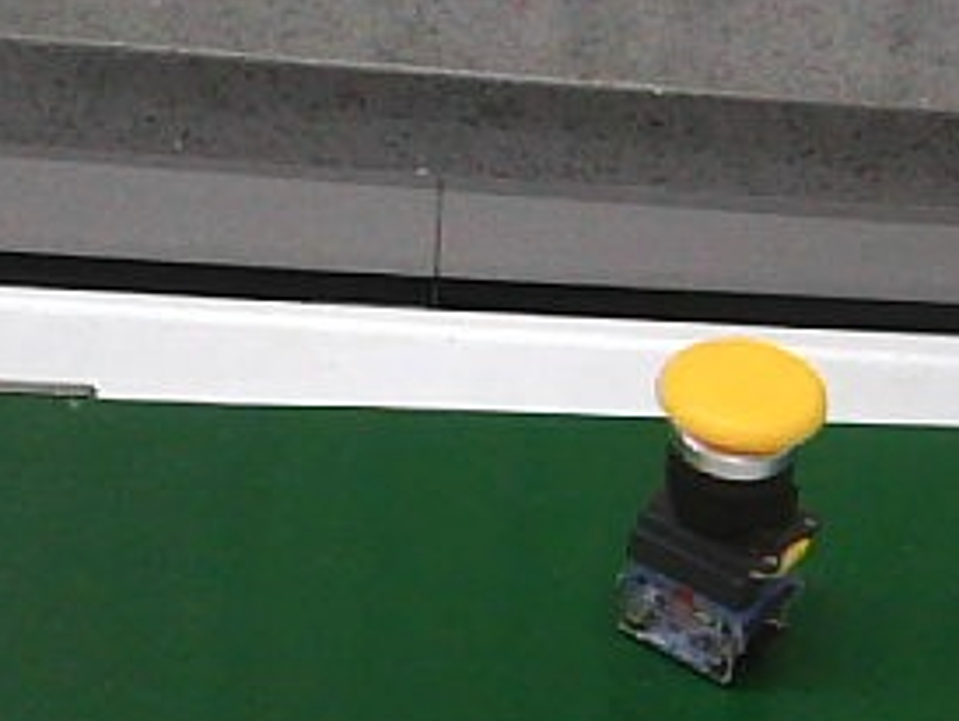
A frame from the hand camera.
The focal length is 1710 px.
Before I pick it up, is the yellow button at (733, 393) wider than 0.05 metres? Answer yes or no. no
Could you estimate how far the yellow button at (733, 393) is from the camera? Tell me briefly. Roughly 0.368 metres.
